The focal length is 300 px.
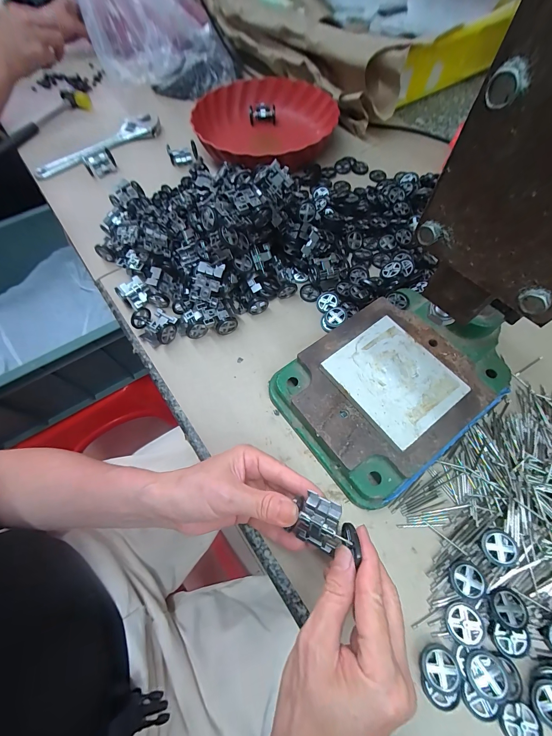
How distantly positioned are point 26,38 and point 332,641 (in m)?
0.972

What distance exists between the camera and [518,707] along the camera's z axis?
0.219 meters

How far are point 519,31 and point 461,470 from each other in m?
0.303

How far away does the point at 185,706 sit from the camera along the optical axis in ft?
1.058

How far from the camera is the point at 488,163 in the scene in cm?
11.4

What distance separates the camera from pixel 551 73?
0.293 ft

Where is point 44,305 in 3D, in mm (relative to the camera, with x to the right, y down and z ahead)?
(-525, -141, 672)

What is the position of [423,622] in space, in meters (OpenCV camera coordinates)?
(0.121, 0.209, 0.244)

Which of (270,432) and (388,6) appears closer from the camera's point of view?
(270,432)

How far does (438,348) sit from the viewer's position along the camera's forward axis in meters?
0.308

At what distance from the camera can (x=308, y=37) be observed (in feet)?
1.640

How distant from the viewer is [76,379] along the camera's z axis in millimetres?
532

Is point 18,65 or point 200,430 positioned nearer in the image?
point 200,430

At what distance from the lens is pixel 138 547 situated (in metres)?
0.386

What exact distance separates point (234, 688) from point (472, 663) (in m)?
0.275

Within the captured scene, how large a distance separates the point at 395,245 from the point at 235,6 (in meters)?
0.726

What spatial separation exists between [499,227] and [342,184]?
0.434 m

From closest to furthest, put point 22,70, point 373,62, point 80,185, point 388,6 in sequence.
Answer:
point 373,62 < point 80,185 < point 22,70 < point 388,6

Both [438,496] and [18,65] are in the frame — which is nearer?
[438,496]

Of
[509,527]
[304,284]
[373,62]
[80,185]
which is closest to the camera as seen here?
[509,527]

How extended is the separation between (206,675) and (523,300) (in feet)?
1.596

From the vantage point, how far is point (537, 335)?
0.356m

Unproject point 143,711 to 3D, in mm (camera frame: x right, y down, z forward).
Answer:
(-120, 312, 269)
